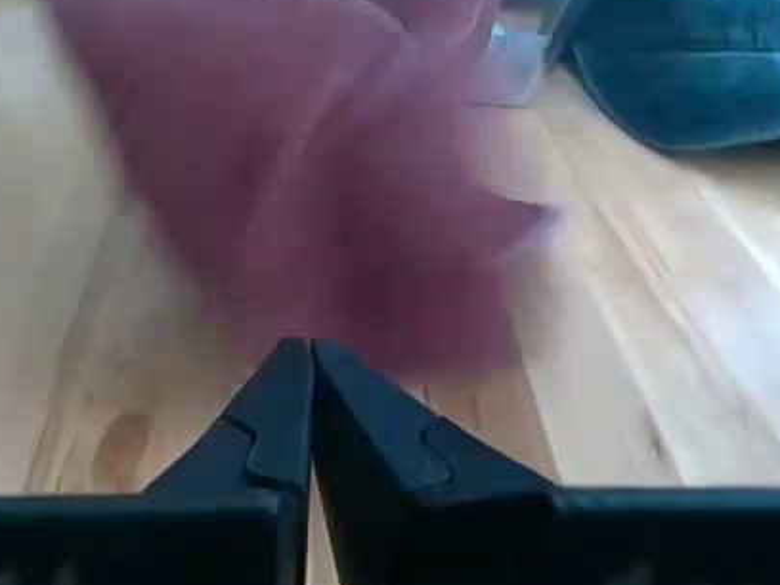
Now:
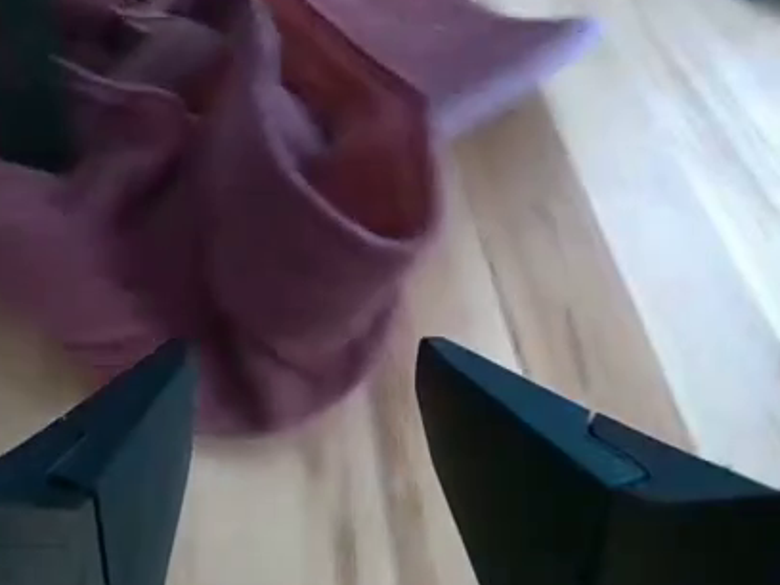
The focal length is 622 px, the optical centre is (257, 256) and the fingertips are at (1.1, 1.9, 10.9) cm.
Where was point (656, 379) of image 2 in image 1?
[536, 430]
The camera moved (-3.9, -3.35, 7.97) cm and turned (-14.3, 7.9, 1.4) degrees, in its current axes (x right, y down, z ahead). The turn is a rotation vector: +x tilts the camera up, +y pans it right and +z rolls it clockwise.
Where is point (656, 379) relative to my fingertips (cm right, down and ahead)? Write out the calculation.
Same point in image 1: (536, 430)
Lens distortion: small
With the camera's turn undone = (536, 430) rotated by (14.3, -7.9, -1.4) degrees = (432, 261)
Disparity in x = 432 - 656 = -224 px
Pixels from centre = 432 - 257 = 175 px
Depth = (focal length × move right - pixels from centre × move ahead) / disparity = (622 × (-3.9) - 175 × 7.97) / (-224) = (-2425.8 - 1394.75) / (-224) = -3820.55 / (-224) = 17.1 cm
Right of the camera = (x - centre x) × depth / focal length = (656 - 257) × 17.1 / 622 = 11.0 cm
Down from the camera = (y - centre y) × depth / focal length = (379 - 256) × 17.1 / 622 = 3.4 cm
Offset = (right, down, depth) - fingertips = (11.0, 3.4, 17.1) - (1.1, 1.9, 10.9) = (9.9, 1.5, 6.2) cm
Would closing now pinch that exact spot? no
